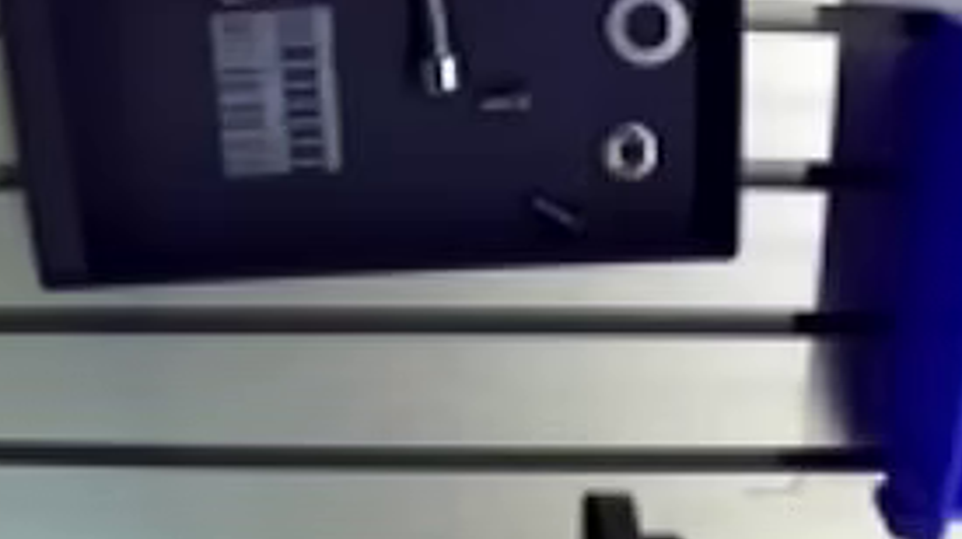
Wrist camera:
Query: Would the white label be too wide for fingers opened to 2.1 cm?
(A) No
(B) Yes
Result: B
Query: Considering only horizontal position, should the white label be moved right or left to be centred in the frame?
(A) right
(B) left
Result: A
